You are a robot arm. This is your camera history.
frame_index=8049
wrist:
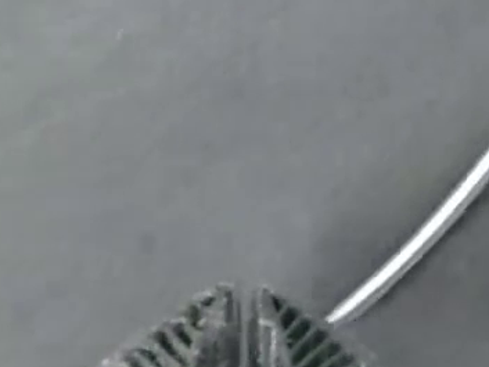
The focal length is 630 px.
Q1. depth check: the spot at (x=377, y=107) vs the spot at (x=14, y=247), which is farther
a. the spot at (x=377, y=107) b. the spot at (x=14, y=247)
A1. b

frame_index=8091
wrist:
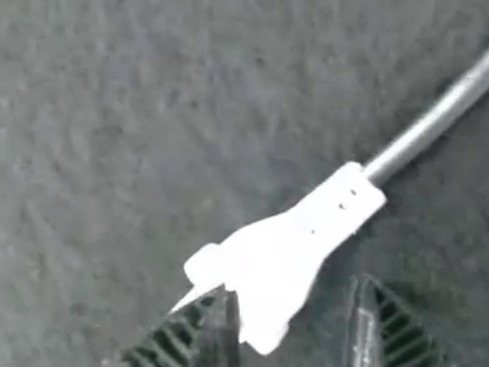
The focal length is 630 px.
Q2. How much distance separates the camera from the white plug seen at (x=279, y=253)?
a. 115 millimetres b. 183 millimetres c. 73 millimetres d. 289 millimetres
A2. a

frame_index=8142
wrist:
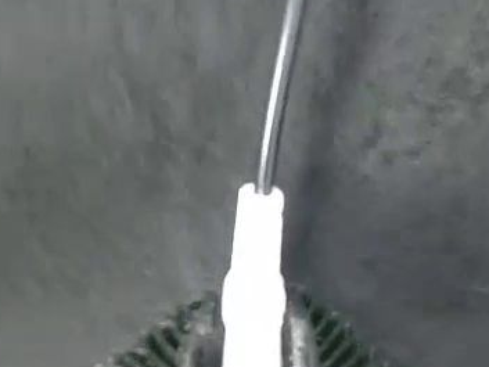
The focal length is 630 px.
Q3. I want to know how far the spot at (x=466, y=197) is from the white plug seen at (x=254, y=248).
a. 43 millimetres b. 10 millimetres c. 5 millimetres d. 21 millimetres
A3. a

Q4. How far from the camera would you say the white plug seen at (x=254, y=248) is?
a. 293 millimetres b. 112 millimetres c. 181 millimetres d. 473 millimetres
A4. b

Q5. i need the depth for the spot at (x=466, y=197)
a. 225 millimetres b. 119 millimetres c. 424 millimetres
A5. b

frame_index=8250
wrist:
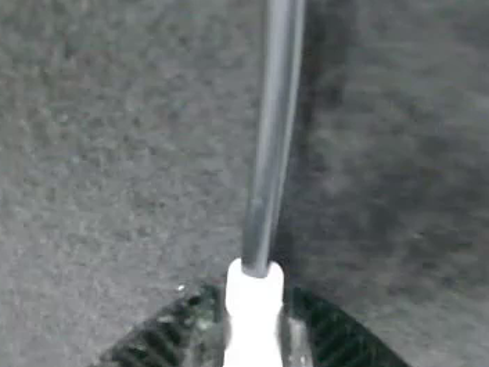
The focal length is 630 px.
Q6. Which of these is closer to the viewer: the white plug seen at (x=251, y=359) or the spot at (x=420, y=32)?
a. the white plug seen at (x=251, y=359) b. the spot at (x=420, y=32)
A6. b

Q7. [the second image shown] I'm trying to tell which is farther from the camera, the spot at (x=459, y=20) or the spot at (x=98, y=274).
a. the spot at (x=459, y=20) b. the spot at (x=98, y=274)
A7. b

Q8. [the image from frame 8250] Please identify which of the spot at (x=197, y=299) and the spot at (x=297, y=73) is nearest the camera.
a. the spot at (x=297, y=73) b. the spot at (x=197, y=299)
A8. a

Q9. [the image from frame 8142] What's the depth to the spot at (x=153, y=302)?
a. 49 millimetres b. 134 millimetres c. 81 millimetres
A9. b

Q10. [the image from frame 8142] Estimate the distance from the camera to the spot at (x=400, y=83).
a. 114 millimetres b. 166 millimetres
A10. a

